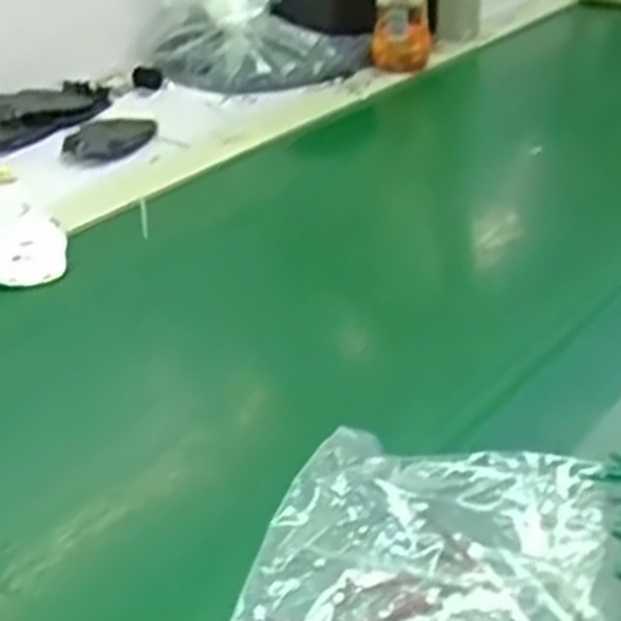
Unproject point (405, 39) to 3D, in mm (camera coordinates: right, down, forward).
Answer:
(108, -309, 1130)

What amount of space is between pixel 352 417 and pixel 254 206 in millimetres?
347

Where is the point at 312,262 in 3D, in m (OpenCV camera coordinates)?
(0.003, -0.064, 1.315)

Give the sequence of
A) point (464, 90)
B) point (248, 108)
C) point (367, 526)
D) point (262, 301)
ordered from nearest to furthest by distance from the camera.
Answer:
point (367, 526) → point (248, 108) → point (464, 90) → point (262, 301)

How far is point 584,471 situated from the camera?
527mm

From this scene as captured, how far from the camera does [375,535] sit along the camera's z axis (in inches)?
19.20

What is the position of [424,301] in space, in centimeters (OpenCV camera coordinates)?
(15.5, -1.2, 136.0)

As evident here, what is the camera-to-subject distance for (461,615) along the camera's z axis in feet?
1.492

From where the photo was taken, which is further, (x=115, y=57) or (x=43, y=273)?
(x=115, y=57)

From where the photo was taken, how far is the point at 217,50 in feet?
3.733

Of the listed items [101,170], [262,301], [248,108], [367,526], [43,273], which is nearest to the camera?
[367,526]

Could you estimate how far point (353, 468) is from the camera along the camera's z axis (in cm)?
52.0

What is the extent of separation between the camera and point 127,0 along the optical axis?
1146 mm

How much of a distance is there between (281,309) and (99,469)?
0.616m

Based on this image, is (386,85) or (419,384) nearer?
(386,85)

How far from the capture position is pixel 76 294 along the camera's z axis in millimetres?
761

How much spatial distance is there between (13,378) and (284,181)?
0.586m

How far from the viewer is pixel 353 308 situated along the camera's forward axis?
1347 millimetres

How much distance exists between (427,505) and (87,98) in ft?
2.419

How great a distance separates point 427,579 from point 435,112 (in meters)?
0.816

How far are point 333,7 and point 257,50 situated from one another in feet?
0.393

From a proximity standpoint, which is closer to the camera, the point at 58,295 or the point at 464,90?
the point at 58,295

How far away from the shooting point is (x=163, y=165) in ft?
3.162
